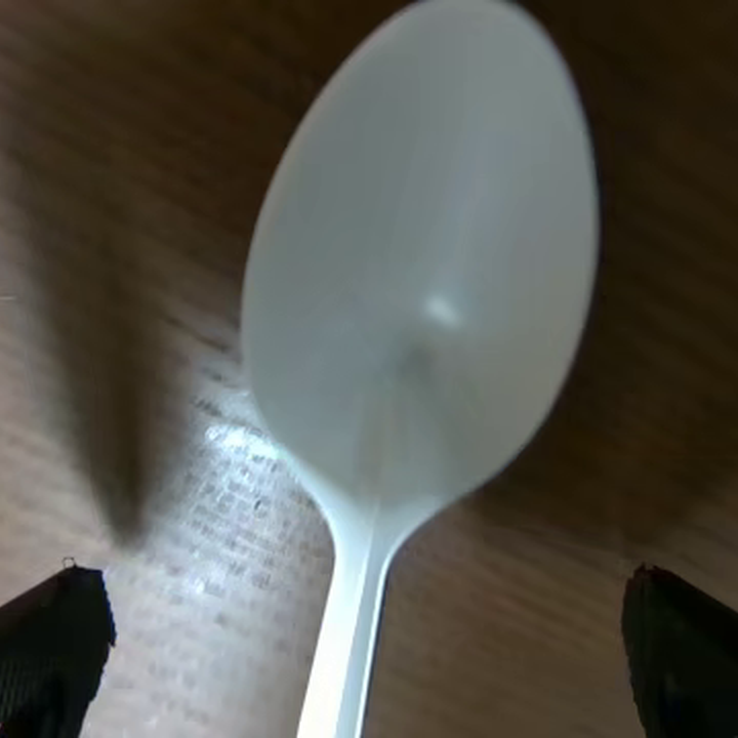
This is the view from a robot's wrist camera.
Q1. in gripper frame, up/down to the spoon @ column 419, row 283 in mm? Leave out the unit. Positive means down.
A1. -47

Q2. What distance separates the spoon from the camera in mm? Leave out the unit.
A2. 78

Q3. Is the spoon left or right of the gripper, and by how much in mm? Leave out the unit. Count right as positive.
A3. 8

